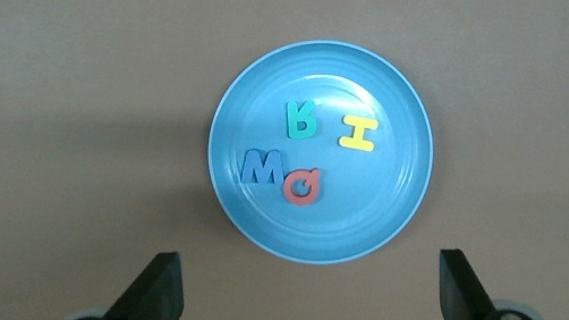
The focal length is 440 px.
[request] How far apart are the fingertips and the blue plate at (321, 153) in millimeters? Leave out the unit.
[reply] 241
